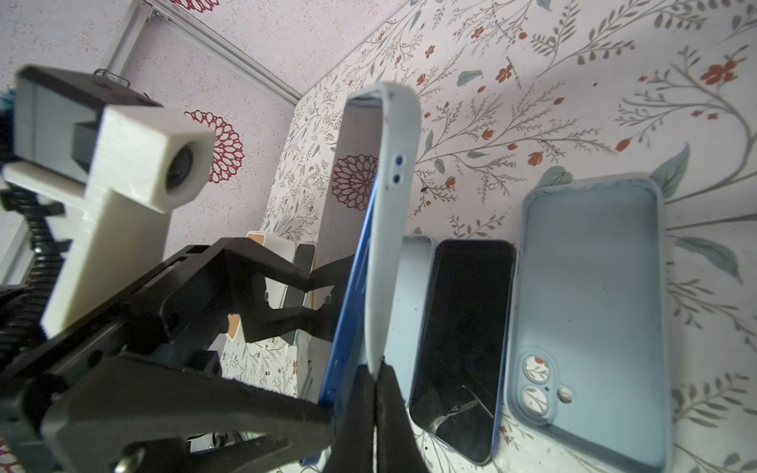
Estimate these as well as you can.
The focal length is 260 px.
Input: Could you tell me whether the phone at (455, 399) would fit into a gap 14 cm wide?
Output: yes
